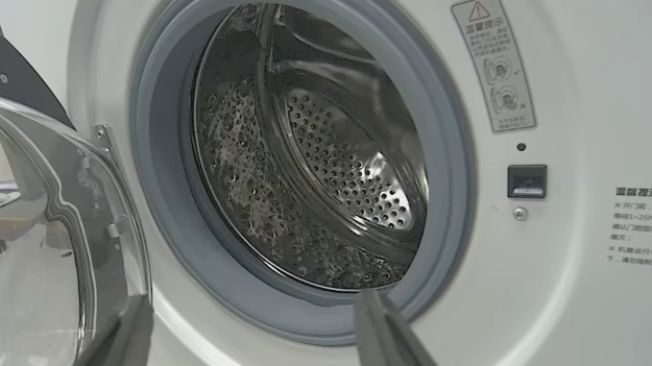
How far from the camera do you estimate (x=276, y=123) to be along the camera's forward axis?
0.82 meters

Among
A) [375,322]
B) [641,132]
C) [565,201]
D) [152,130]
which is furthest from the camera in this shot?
[152,130]

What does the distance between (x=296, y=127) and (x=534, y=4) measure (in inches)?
22.44

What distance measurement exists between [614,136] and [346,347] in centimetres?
28.5

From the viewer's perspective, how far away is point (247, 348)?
1.795ft

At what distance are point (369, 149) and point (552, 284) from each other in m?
0.45

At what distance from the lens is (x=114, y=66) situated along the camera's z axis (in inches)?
19.07

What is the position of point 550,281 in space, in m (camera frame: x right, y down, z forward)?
(0.145, 0.065, 0.356)

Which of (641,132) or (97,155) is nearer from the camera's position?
(641,132)

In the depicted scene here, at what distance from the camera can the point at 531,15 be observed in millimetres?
307

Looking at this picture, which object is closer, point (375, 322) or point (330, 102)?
point (375, 322)

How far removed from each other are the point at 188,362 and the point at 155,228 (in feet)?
0.55

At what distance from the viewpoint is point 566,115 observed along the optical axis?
0.32 m

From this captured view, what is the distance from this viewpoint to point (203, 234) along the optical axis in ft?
1.79

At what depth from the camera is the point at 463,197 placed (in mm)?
364

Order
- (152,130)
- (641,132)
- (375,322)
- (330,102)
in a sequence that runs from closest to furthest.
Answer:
(375,322)
(641,132)
(152,130)
(330,102)

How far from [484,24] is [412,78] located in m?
0.05

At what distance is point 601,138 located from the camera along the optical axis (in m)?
0.30

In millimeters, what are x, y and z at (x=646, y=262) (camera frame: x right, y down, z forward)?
(179, 46, 312)

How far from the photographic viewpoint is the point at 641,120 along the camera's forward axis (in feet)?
0.96

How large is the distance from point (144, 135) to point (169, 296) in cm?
19.7

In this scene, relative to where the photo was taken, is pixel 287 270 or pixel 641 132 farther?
pixel 287 270

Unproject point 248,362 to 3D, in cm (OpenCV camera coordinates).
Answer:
(-8.7, 20.0, 55.0)
